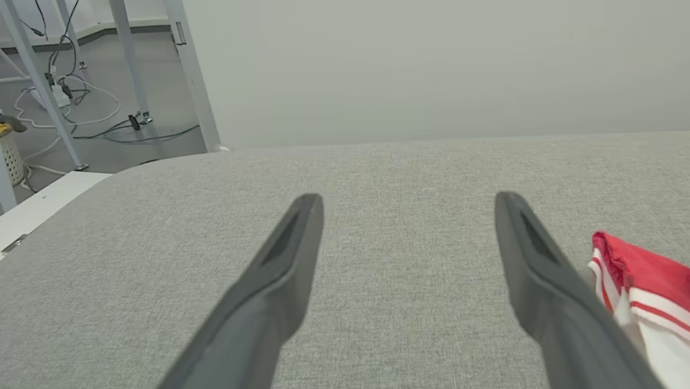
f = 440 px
How far from the camera would you say the surface at [34, 105] is, in millimeters? Roughly is fine.

roughly 1962 mm

Report the depth value at the surface at [640, 172]. [millimeters] Roughly is fine.

roughly 356 mm

Estimate the distance between the camera and the surface at [577, 384]. [millimeters] Roughly is fine.

roughly 63 mm

Please report the distance between the lens and the surface at [512, 169]. [millimeters] Roughly is fine.

roughly 386 mm

The surface at [577, 384] is how far from the surface at [34, 105], in millimeters? Roughly is fine.

roughly 2378 mm

nearer the camera? the surface at [405, 207] or the surface at [513, 257]

the surface at [513, 257]

